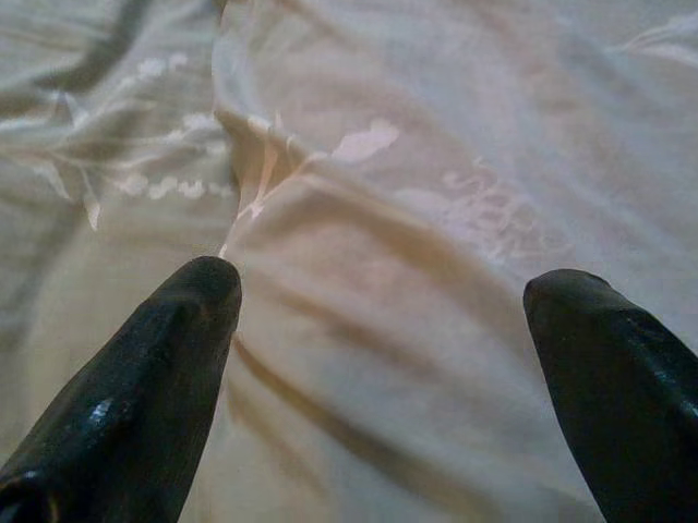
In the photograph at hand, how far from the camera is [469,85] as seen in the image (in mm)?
205

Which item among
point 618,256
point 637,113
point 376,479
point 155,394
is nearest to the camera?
point 155,394

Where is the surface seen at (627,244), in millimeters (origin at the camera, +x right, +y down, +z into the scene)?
(115, -8, 183)

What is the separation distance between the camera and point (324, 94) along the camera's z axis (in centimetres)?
19.6

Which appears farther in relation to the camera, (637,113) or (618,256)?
(637,113)

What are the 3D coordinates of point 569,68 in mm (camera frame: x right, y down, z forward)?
(107, -96, 215)

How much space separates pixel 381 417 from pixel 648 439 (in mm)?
87

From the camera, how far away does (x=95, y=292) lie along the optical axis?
0.771 feet

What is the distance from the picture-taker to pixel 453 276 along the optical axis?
160 millimetres

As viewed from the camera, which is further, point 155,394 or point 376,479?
point 376,479

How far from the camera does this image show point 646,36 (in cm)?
22.9

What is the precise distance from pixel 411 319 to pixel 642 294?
3.78 inches

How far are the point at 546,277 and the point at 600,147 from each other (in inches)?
5.47

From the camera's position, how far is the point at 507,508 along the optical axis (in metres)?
0.129

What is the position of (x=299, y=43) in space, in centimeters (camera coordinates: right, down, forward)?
(-2.6, -10.7, 21.1)

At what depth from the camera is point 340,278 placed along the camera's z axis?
0.165m

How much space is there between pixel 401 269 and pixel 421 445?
60 millimetres

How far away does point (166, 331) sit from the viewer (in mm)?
67

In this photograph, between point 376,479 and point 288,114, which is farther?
point 288,114

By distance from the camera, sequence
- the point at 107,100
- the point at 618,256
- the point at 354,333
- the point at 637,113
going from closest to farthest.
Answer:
the point at 354,333
the point at 618,256
the point at 637,113
the point at 107,100

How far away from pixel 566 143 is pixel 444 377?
4.98 inches

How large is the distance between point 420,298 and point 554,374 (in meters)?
0.072

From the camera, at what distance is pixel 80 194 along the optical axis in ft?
0.820
